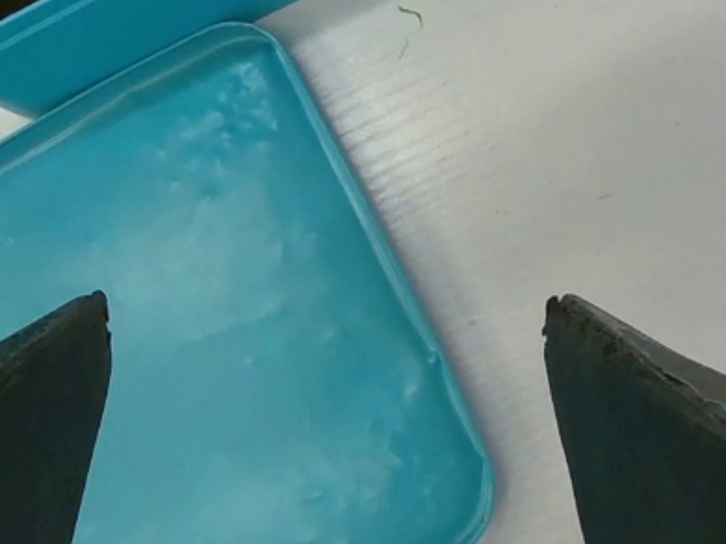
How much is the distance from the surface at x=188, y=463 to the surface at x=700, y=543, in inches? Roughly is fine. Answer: 8 inches
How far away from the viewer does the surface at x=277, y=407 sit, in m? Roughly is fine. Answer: 0.26 metres
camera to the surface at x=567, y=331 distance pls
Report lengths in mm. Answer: 138 millimetres
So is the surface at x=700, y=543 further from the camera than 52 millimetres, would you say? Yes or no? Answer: yes
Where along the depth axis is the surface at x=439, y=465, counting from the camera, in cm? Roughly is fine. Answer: 24 centimetres
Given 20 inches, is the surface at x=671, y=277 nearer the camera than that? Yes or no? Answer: yes
